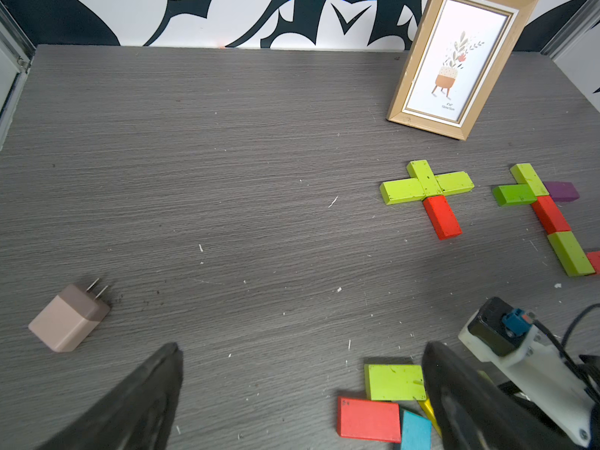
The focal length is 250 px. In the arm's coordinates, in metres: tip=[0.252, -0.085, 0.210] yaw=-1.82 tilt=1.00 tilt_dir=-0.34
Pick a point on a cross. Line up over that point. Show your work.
Cross: pixel (428, 186)
Spot straight below the gripper: (273, 367)
Error right in the picture ~ 0.219 m
Error up in the picture ~ 0.220 m
Picture right, in the arm's axes = (cos(yaw), sin(yaw)) = (cos(-1.82), sin(-1.82)) = (-0.247, -0.969)
Picture up, in the arm's axes = (-sin(yaw), cos(yaw)) = (0.969, -0.247)
Move = error right * picture right + error up * picture up = 0.219 * (-0.247, -0.969) + 0.220 * (0.969, -0.247) = (0.159, -0.267) m
Goal = tip + move = (0.252, -0.085) + (0.159, -0.267) = (0.411, -0.352) m
Length of the move = sqrt(0.159**2 + (-0.267)**2) = 0.311 m
Lined up already (within 0.02 m)? 0.311 >= 0.02, so no
